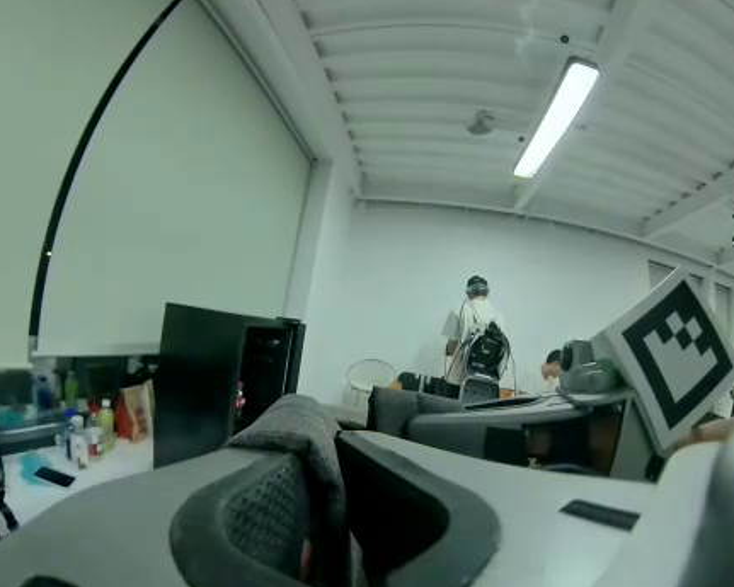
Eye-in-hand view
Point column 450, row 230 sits 307 centimeters from the camera.
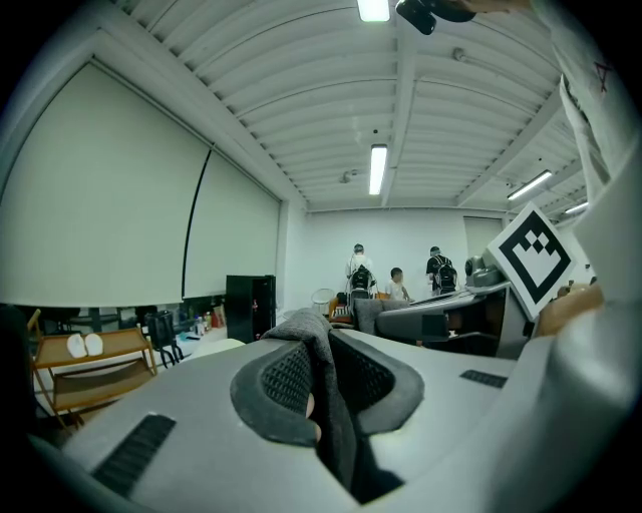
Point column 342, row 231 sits 368 centimeters from the camera.
